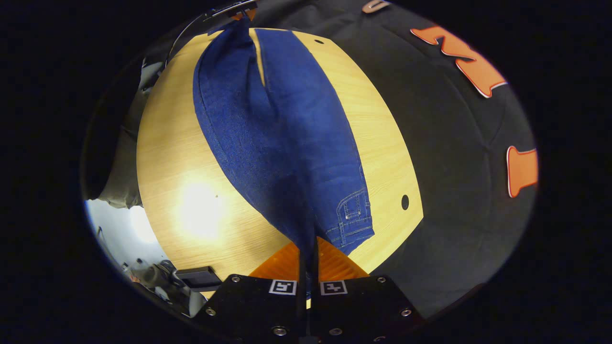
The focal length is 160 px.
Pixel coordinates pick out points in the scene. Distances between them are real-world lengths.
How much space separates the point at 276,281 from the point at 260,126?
0.229m

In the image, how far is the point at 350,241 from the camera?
0.886ft

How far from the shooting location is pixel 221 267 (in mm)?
166

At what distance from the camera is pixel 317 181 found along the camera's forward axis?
260 millimetres

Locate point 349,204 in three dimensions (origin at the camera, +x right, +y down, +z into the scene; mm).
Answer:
(84, 64, 288)

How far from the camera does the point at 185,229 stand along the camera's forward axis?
0.157 m

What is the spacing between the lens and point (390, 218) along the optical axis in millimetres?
365

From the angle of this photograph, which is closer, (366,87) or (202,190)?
(202,190)

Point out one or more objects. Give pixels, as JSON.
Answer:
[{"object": "dark box", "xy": [195, 278]}, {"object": "jeans", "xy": [287, 143]}]

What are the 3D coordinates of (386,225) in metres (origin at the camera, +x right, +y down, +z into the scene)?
(0.212, 0.152, 0.351)

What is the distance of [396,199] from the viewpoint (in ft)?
1.292

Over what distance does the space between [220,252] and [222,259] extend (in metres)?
0.014

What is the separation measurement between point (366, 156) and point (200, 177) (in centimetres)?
35.1

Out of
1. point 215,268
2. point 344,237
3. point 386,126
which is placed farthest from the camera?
point 386,126

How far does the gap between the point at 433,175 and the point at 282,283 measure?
24.75 inches

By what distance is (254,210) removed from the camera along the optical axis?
0.697 feet

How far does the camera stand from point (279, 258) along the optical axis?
0.330 feet

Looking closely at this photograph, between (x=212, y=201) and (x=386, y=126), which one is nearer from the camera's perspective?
(x=212, y=201)
